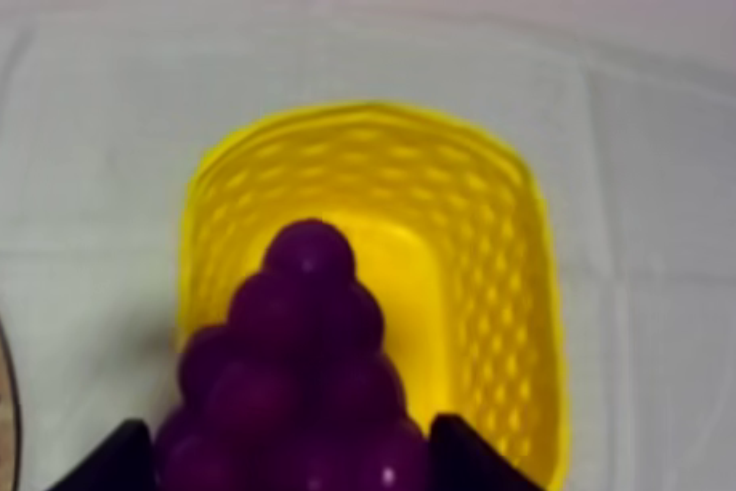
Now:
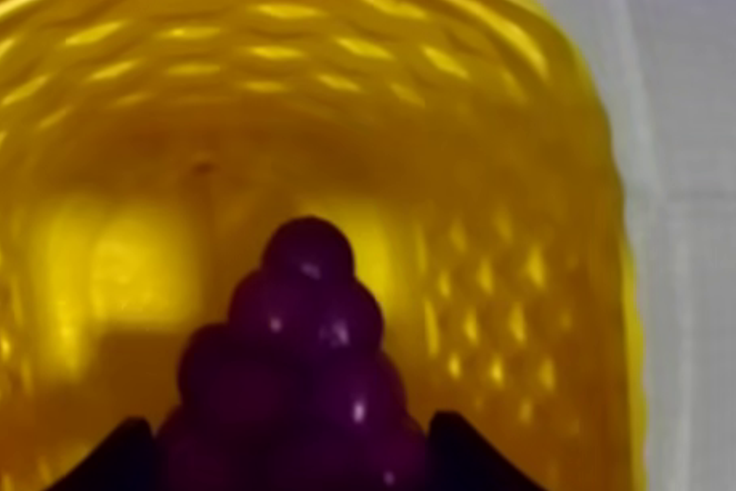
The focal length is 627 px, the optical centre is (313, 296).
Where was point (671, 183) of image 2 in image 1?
[616, 267]
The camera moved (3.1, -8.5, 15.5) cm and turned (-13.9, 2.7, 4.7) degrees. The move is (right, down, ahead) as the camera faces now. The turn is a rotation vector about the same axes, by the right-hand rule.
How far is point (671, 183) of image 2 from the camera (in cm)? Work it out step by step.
In image 1: (616, 267)
Lens distortion: too large to triangulate
Estimated depth ≈ 24.1 cm
